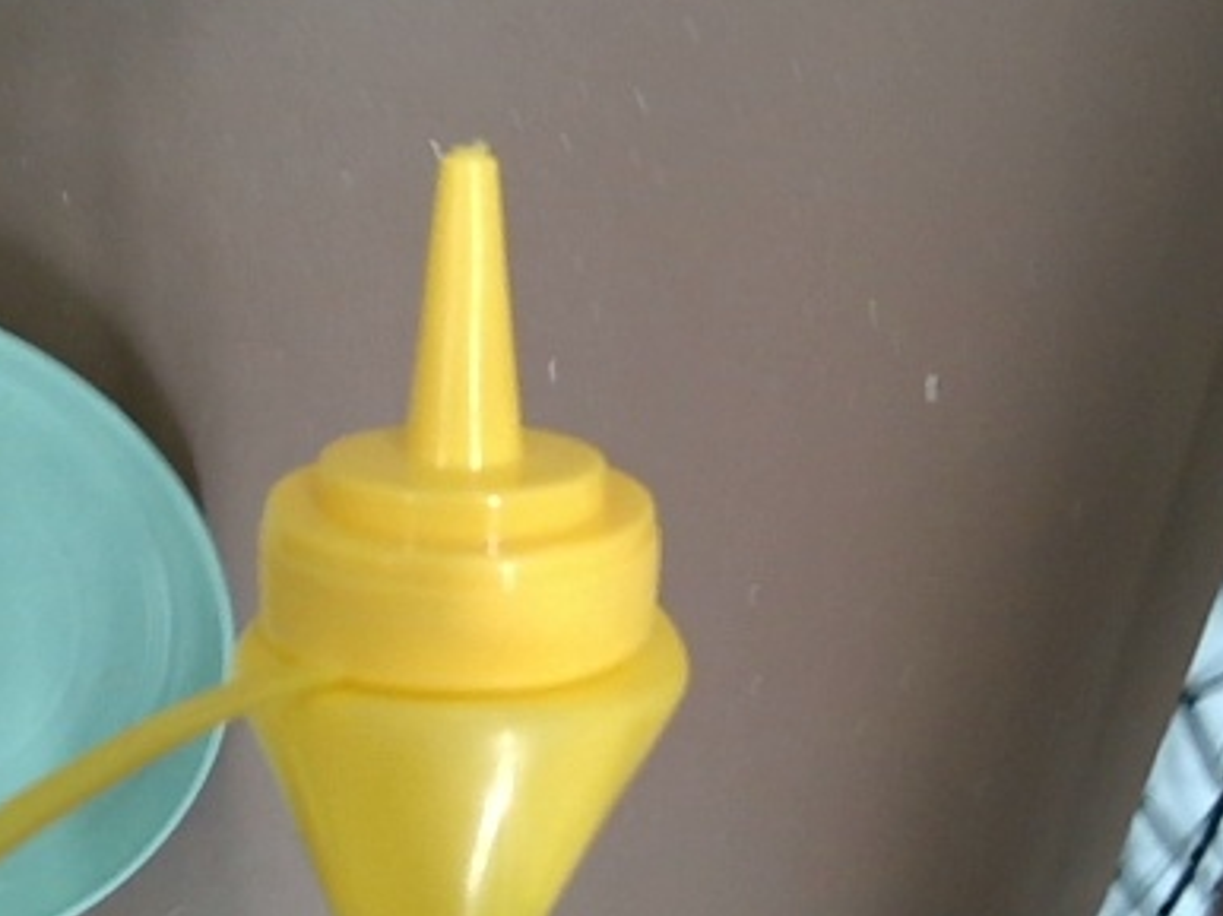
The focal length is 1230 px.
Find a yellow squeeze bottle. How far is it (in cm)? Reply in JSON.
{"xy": [461, 562], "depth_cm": 10.7}
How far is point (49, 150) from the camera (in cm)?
28.4
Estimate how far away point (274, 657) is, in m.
0.114
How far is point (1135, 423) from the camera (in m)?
0.421
